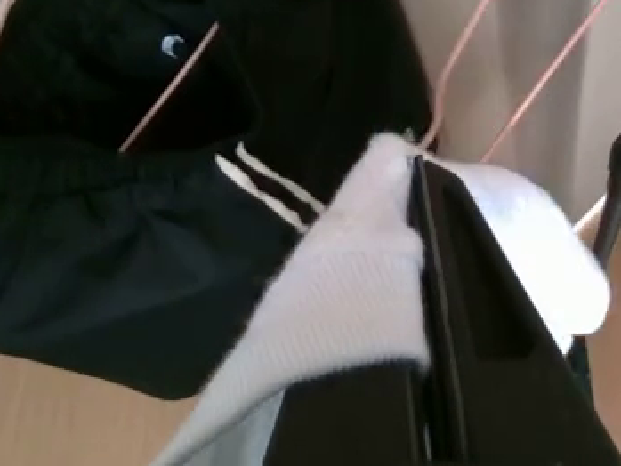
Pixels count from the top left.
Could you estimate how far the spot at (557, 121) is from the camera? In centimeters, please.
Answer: 82.7
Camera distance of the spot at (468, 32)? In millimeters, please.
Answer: 705
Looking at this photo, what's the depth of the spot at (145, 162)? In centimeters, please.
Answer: 42.8
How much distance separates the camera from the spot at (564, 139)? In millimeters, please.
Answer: 859
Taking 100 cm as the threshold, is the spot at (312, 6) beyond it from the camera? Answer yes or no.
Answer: no
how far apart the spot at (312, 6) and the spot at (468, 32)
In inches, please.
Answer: 11.3
